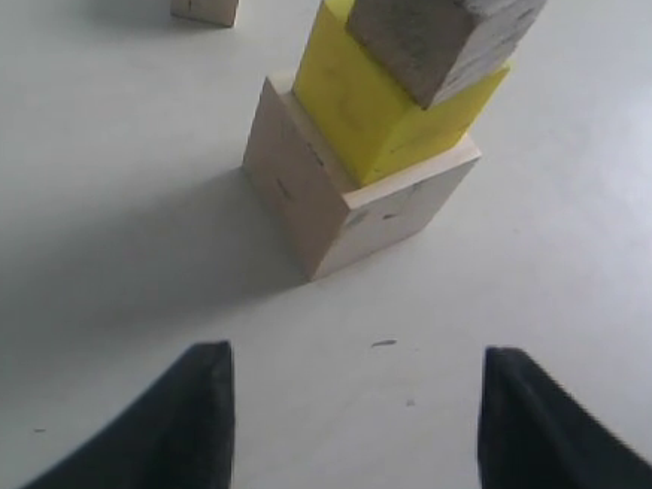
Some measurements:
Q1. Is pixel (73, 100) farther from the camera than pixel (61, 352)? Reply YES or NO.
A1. YES

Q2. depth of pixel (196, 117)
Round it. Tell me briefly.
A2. Its depth is about 42cm.

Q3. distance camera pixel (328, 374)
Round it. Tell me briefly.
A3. 36cm from the camera.

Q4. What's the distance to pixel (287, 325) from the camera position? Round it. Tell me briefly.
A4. 37cm or so.

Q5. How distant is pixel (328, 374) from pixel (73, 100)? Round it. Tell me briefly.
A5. Straight line: 20cm.

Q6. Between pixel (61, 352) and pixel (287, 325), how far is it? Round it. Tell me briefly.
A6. 10cm

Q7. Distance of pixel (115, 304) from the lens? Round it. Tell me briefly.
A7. Close to 36cm.

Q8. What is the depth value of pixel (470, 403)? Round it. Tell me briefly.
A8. Looks like 38cm.

